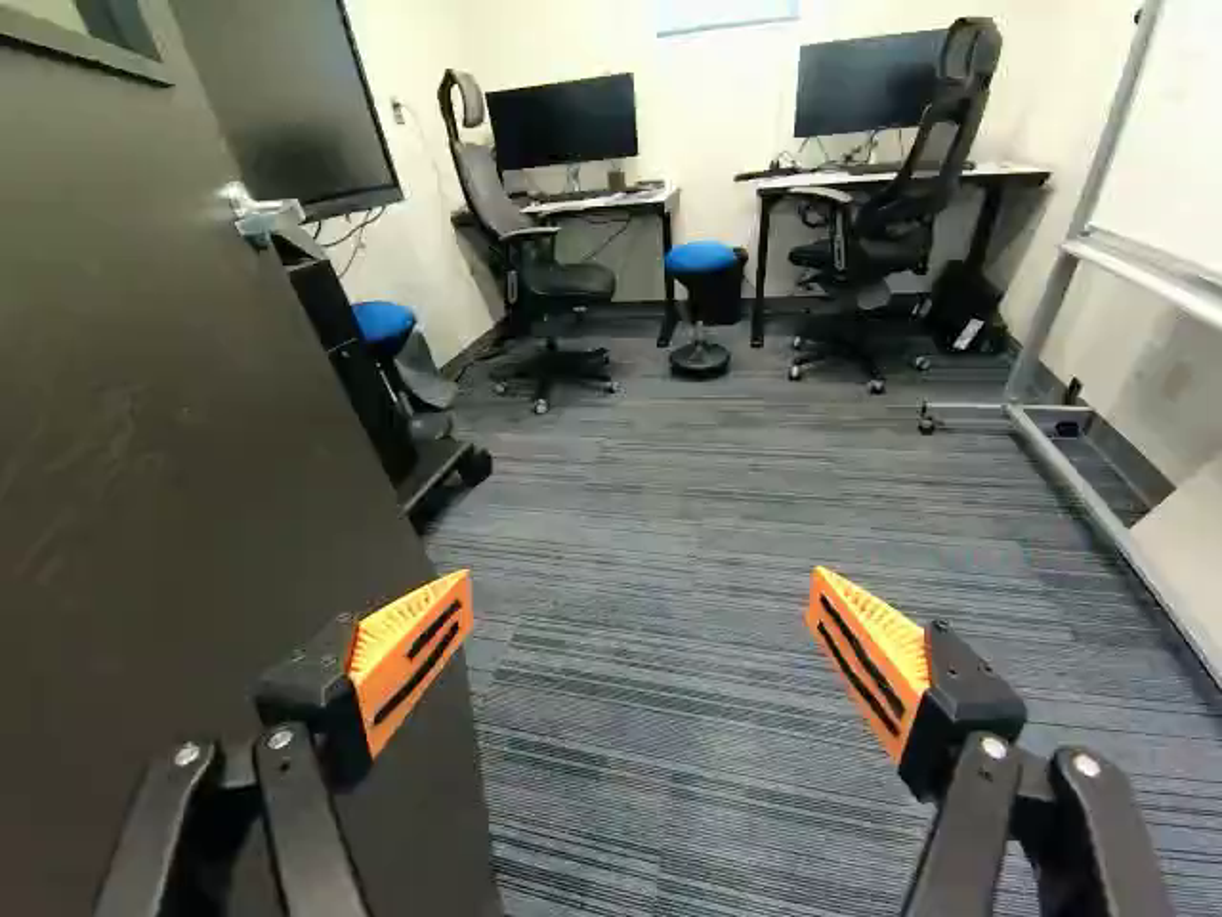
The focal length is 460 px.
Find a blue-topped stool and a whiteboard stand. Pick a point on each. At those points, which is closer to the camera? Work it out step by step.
Blue-topped stool: pixel (711, 268), depth ≈ 197.2 cm
Whiteboard stand: pixel (1093, 247), depth ≈ 124.1 cm
Compare the depths: 124.1 < 197.2
Closer to the camera: whiteboard stand
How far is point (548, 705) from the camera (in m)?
1.042
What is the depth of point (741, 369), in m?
2.348
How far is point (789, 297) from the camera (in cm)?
291.3
